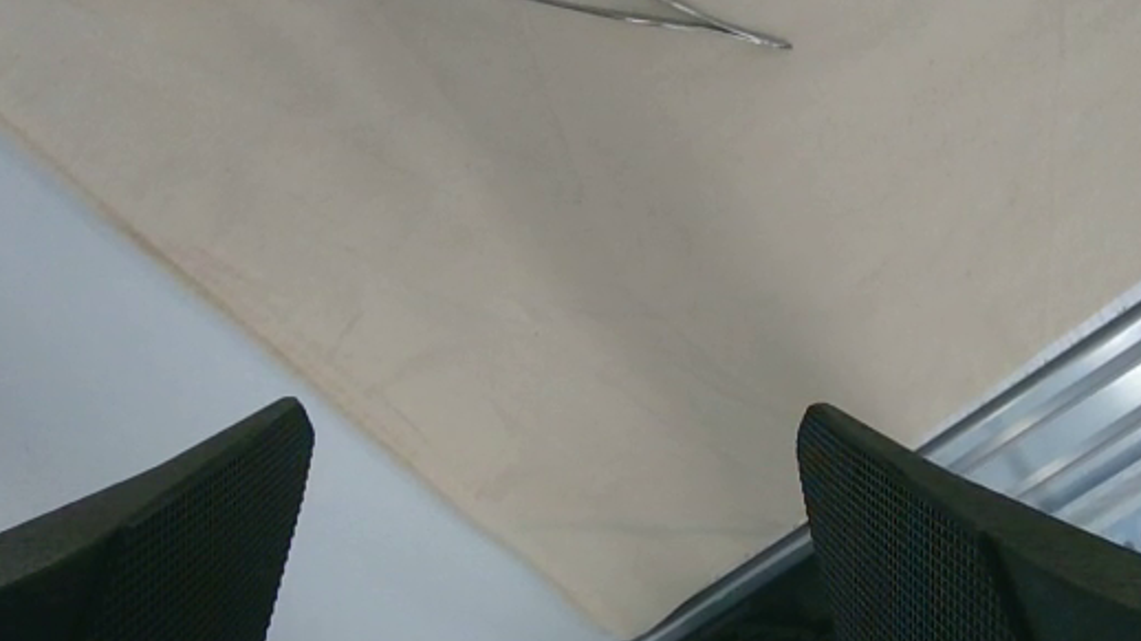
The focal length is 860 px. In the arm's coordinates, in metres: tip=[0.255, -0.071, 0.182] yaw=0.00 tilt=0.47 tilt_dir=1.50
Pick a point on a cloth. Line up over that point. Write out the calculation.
Cloth: pixel (576, 252)
Spot straight below the gripper: (538, 170)
Gap right in the picture ≈ 0.014 m
Gap up in the picture ≈ -0.031 m
Picture right, in the arm's axes = (cos(yaw), sin(yaw)) = (cos(0.00), sin(0.00)) = (1.000, 0.000)
Picture up, in the arm's axes = (-sin(yaw), cos(yaw)) = (0.000, 1.000)
Move = gap right × picture right + gap up × picture up = 0.014 × (1.000, 0.000) + (-0.031) × (0.000, 1.000) = (0.014, -0.031) m
New position = tip + move = (0.255, -0.071) + (0.014, -0.031) = (0.269, -0.102) m
Length of the move = √(0.014² + (-0.031)²) = 0.034 m
Lined up before moving (within 0.02 m)? 0.034 ≥ 0.02, so no
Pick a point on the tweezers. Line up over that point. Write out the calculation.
Tweezers: pixel (692, 20)
Spot straight below the gripper: (538, 170)
Gap right in the picture ≈ 0.051 m
Gap up in the picture ≈ 0.051 m
Picture right, in the arm's axes = (cos(yaw), sin(yaw)) = (cos(0.00), sin(0.00)) = (1.000, 0.000)
Picture up, in the arm's axes = (-sin(yaw), cos(yaw)) = (0.000, 1.000)
Move = gap right × picture right + gap up × picture up = 0.051 × (1.000, 0.000) + 0.051 × (0.000, 1.000) = (0.051, 0.051) m
New position = tip + move = (0.255, -0.071) + (0.051, 0.051) = (0.306, -0.020) m
Length of the move = √(0.051² + 0.051²) = 0.072 m
Lined up before moving (within 0.02 m)? 0.072 ≥ 0.02, so no
